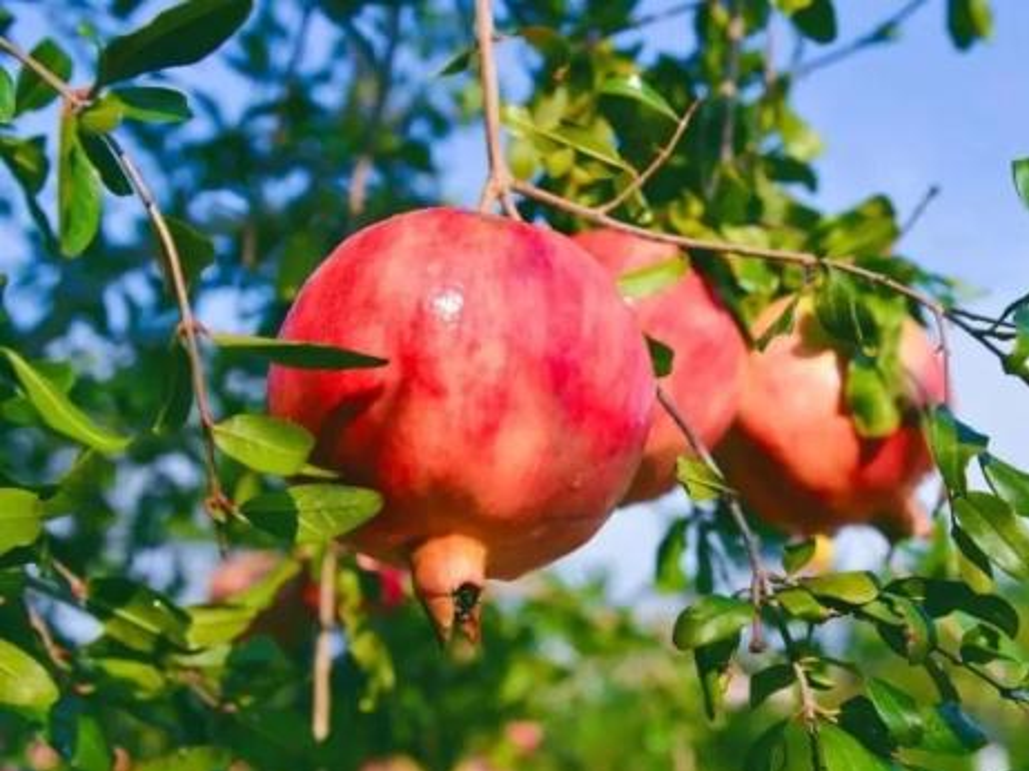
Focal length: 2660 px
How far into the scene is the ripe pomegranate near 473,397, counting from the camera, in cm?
62.5 cm
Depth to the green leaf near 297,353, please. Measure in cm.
61.5 cm
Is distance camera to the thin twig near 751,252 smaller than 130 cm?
yes
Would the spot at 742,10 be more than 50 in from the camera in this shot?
no
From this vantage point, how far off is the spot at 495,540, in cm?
64.9 cm
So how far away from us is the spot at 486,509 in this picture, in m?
0.634 m
